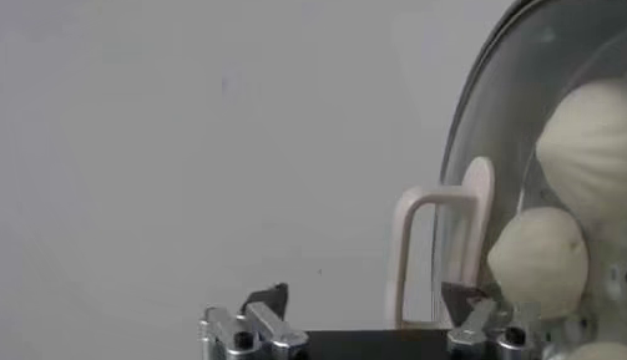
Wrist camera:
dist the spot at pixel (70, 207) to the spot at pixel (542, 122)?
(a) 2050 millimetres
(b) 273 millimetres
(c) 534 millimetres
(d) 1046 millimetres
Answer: (c)
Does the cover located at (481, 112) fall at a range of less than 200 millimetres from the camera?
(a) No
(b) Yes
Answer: (a)
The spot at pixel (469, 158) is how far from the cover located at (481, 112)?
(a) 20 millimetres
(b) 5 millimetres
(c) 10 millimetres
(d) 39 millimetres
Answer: (d)
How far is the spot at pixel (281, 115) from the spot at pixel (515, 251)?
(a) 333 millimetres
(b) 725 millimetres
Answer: (a)
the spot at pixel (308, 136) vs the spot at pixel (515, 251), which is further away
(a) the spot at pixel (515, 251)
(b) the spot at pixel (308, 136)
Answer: (b)
